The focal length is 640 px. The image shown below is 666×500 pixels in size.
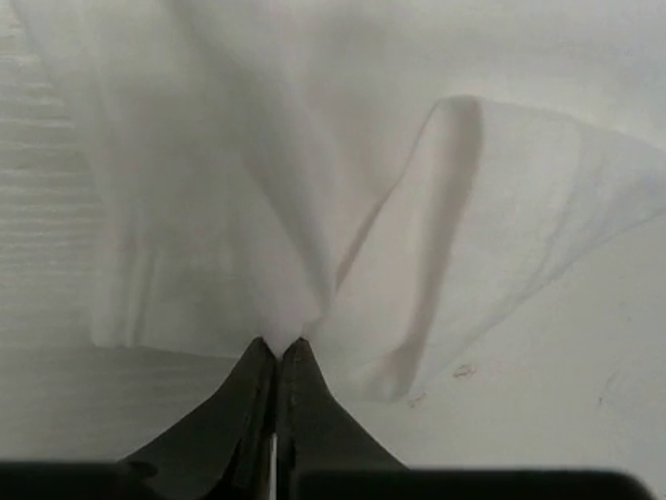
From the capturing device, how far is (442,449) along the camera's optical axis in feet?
0.59

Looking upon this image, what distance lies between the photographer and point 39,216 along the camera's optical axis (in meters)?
0.13

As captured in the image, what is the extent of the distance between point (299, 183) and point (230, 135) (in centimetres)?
1.9

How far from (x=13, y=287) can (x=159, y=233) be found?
0.03m

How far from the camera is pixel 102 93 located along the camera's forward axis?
12.6cm

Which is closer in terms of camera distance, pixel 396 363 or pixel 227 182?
pixel 227 182

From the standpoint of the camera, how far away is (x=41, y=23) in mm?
119

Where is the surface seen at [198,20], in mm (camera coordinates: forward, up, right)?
(126, 45, -27)

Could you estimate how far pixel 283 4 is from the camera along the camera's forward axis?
128mm

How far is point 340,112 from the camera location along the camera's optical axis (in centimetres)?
14.1

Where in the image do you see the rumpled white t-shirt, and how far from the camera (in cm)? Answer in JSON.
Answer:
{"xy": [438, 83], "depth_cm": 14.5}

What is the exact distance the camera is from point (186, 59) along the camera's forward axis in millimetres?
129

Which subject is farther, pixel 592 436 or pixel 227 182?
pixel 592 436

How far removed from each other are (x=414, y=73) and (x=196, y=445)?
0.10 meters

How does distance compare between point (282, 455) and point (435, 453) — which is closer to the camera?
point (282, 455)

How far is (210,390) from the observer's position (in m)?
0.15

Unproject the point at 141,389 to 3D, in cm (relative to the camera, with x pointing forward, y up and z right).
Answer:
(14.9, -3.3, -4.6)

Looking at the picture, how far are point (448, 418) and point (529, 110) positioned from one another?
85 millimetres
